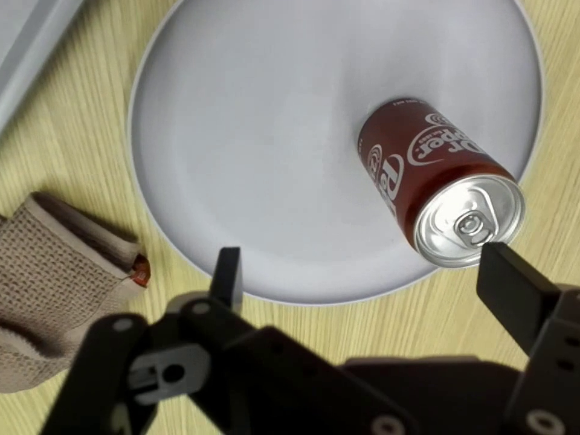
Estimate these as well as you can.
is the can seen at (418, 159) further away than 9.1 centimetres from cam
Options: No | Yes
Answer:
Yes
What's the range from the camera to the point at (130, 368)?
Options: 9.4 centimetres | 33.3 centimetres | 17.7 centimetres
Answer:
9.4 centimetres
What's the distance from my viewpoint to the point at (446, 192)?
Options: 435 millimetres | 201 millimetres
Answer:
201 millimetres
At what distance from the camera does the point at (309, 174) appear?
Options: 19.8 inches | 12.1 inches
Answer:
12.1 inches
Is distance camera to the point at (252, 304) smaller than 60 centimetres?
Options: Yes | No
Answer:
Yes
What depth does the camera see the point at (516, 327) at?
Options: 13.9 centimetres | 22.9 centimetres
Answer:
13.9 centimetres
